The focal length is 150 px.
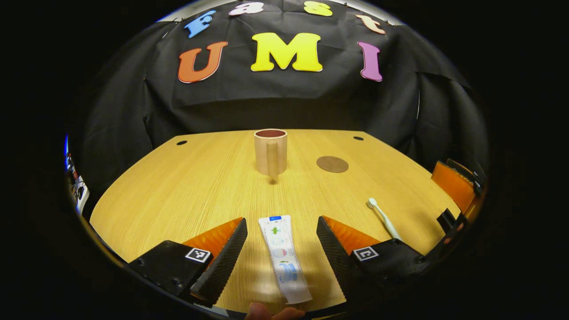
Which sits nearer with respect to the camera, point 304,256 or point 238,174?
point 304,256

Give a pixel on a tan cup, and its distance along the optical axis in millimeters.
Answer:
(270, 152), 260 millimeters

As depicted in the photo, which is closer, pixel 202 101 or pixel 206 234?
pixel 206 234

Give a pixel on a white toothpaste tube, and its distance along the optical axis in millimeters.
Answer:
(284, 260), 132 millimeters

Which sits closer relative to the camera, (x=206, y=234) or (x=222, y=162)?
(x=206, y=234)

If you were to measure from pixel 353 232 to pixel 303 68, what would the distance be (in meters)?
0.702

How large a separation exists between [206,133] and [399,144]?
3.546ft

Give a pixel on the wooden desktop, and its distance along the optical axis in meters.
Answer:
[178,191], 0.233 meters

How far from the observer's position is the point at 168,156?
1.236 ft

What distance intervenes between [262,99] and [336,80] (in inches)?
14.58

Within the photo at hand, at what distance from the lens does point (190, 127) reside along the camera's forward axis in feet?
2.026

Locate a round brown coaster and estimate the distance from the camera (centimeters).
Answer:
(332, 163), 35.0 centimeters

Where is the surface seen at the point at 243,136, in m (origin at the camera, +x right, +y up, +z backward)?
(-0.159, 0.125, -0.550)

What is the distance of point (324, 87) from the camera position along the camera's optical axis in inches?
22.01

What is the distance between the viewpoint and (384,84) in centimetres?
51.9

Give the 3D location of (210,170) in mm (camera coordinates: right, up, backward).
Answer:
(-175, -20, -311)

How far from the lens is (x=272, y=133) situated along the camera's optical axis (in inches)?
12.49

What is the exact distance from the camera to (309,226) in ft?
0.613

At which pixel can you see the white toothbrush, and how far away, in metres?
(386, 222), 0.165 metres

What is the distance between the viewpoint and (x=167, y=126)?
584 mm

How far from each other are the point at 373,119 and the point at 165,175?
943mm

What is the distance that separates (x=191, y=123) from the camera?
60.5 centimetres
